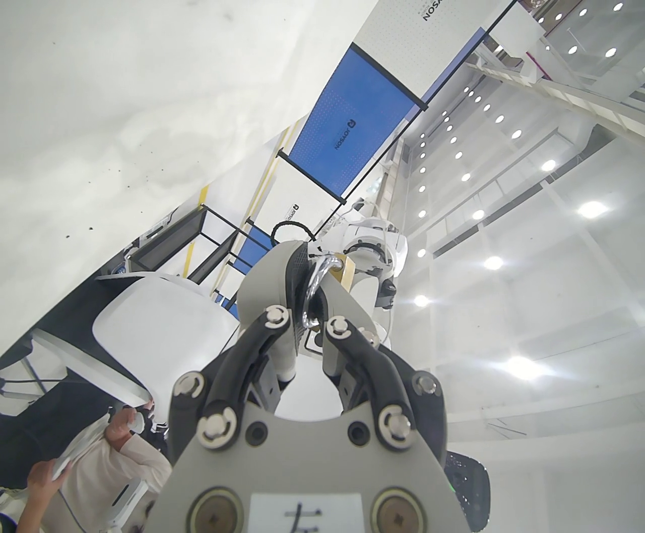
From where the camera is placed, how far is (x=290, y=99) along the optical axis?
1.340 feet

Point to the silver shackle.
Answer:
[317, 279]

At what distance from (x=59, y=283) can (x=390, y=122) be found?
322.6 cm

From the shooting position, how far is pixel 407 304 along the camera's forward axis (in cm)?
990.4

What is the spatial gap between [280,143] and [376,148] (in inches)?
50.99

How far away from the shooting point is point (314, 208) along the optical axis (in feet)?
12.94

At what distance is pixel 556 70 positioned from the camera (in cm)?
744.2

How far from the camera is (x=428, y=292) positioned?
31.108ft

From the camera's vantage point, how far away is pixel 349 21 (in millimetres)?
384

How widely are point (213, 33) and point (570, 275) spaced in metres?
9.79

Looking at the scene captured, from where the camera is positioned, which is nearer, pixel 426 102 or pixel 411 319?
pixel 426 102

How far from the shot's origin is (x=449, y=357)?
822.0 cm

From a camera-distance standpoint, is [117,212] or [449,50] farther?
[449,50]

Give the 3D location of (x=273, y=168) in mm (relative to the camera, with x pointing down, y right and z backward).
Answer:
(-1551, -642, -3774)

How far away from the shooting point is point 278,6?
192 millimetres

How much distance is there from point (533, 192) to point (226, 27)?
36.805 ft

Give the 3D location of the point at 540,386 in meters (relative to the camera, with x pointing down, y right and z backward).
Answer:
(3.381, 6.449, -6.370)

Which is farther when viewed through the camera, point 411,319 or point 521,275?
point 411,319
